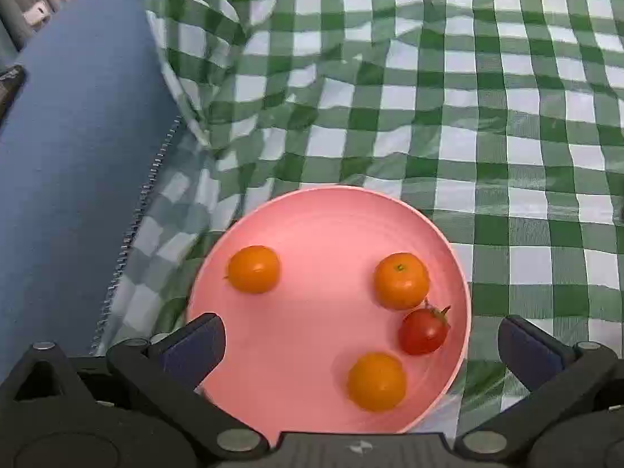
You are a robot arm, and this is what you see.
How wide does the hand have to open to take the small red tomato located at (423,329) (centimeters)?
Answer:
3.2 centimeters
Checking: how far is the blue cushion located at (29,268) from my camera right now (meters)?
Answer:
0.213 meters
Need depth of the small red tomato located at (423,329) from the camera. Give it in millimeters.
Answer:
259 millimeters
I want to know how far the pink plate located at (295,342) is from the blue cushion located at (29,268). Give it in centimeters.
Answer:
19.7 centimeters
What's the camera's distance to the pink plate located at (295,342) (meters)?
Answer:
0.286 meters
